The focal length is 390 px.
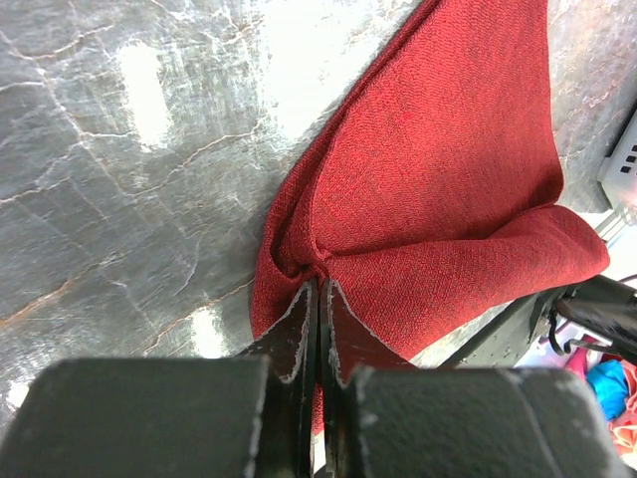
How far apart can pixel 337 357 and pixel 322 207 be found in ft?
0.247

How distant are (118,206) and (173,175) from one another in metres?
0.016

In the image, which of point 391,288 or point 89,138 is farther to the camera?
point 391,288

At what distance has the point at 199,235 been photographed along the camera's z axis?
117mm

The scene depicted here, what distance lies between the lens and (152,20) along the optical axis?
8.7 centimetres

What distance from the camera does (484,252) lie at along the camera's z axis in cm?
20.2

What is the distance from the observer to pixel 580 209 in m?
0.401

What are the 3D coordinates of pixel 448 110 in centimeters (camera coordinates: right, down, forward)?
(5.5, -5.8, 17.2)

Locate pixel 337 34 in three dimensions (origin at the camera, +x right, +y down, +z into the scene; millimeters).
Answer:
(4, -64, 120)

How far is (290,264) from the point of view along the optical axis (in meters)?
0.143

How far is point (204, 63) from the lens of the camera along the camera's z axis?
98mm

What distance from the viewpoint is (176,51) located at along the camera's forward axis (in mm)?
92

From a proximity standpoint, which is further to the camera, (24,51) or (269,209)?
(269,209)

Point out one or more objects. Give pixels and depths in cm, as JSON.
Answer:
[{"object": "cloth", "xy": [438, 199], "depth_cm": 19.6}]

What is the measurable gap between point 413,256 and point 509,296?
0.235ft

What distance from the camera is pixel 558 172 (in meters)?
0.280

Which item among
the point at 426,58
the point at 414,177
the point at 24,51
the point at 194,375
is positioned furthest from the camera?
the point at 414,177

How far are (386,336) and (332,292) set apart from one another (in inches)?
1.86
